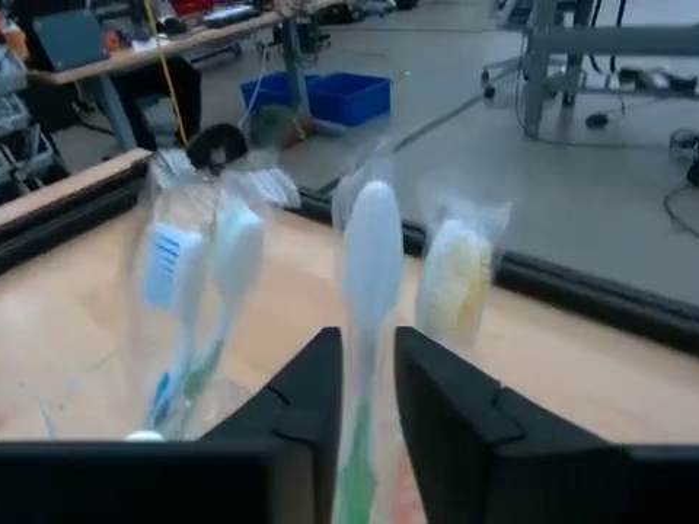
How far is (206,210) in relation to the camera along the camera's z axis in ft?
0.424

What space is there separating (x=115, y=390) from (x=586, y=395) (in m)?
0.290

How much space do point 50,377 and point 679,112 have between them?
3.116 m

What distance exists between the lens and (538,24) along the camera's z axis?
2.373 m

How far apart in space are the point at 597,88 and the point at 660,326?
8.431 ft

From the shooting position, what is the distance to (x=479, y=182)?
222.4 cm

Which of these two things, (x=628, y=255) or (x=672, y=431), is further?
(x=628, y=255)

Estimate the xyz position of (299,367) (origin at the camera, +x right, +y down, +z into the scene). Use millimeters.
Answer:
(-9, 18, 82)

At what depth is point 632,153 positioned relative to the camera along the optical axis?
230.1 cm

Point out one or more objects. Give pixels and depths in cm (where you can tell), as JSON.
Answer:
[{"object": "blue bin", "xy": [319, 99], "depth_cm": 298.0}, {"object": "wrapped toothbrush", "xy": [366, 277]}]

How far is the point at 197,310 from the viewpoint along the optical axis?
13.9cm

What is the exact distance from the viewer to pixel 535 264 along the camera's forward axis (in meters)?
0.339

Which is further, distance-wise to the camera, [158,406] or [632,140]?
[632,140]

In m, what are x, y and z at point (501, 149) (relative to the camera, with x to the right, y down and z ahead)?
(0.782, -0.584, 2.493)

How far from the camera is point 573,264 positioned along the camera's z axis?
166.2cm

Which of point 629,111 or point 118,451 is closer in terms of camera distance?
point 118,451

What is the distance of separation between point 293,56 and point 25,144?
5.070 feet

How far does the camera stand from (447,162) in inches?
95.87
